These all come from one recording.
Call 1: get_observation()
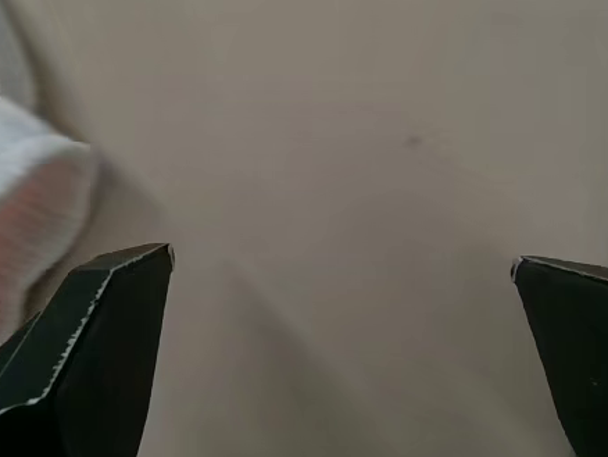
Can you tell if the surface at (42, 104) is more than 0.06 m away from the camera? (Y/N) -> Y
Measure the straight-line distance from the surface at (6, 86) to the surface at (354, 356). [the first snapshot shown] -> 0.112 m
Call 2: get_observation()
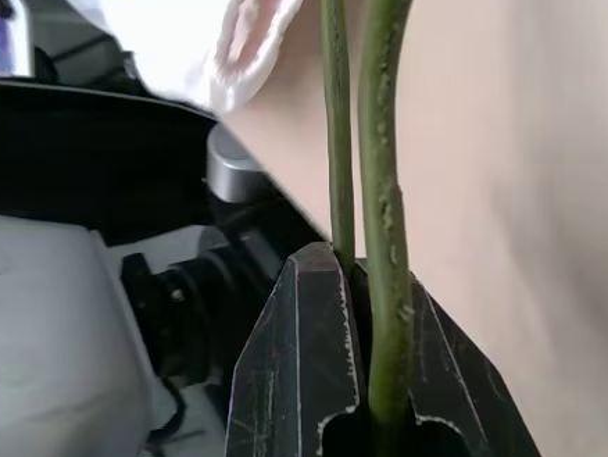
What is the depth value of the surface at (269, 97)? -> 0.186 m
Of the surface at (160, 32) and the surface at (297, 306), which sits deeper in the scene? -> the surface at (160, 32)
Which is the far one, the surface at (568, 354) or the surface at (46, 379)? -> the surface at (46, 379)
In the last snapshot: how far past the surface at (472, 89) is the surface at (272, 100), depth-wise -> 0.065 m
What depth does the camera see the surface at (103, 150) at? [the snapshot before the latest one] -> 0.149 m
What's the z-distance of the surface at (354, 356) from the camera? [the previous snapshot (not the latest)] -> 0.128 m
